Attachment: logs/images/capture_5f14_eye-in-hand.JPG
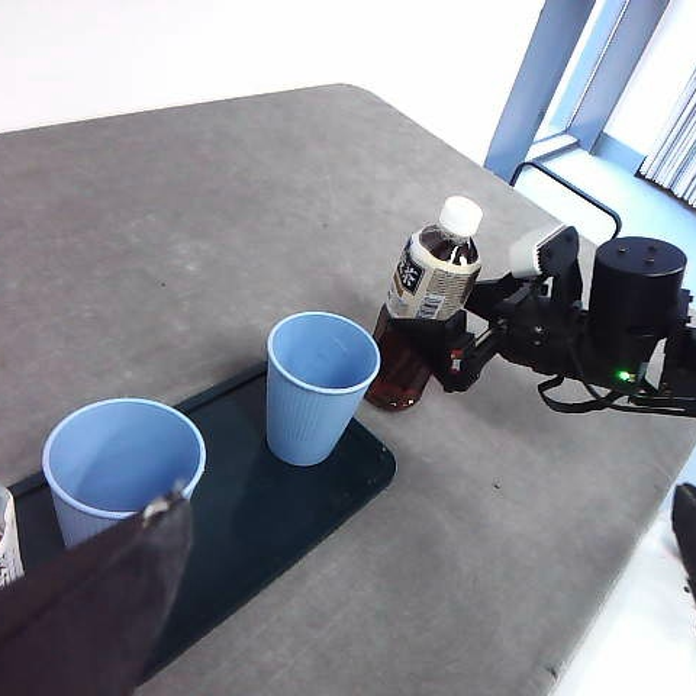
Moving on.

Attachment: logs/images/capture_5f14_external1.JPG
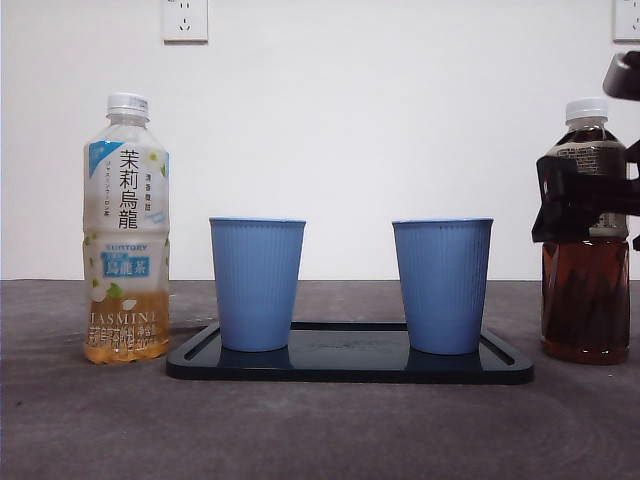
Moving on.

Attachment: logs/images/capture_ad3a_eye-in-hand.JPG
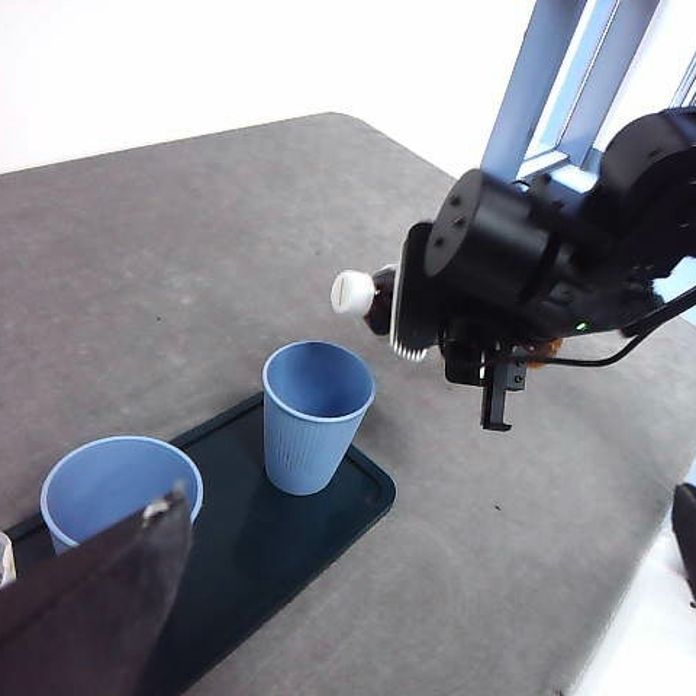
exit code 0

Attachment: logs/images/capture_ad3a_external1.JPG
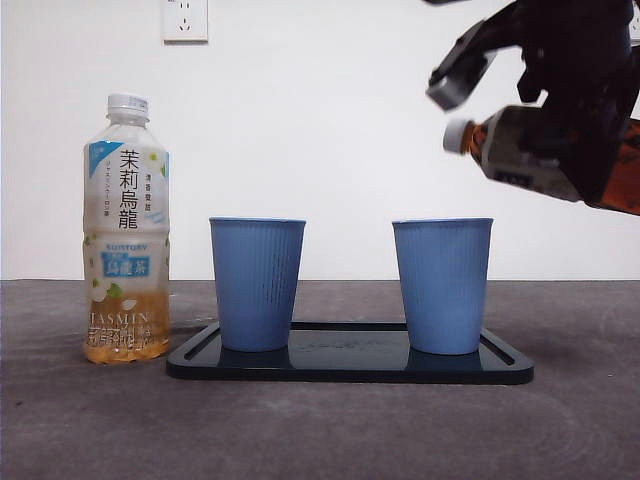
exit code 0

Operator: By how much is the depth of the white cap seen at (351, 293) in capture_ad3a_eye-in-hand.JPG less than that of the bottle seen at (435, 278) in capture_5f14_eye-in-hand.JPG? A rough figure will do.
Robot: 3 inches
